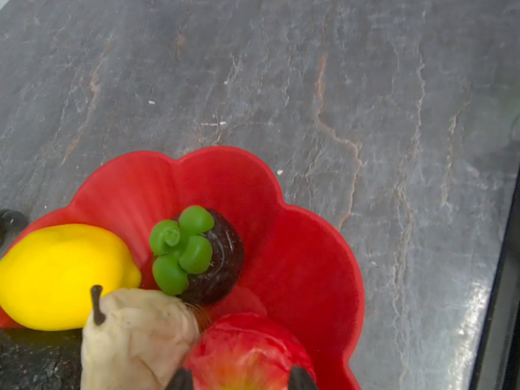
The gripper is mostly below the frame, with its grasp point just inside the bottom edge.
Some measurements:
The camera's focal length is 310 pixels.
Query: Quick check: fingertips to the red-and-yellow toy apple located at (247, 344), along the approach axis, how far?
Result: ~3.0cm
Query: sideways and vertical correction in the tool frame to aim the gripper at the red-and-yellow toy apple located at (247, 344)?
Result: right: 0.2cm / down: 2.2cm
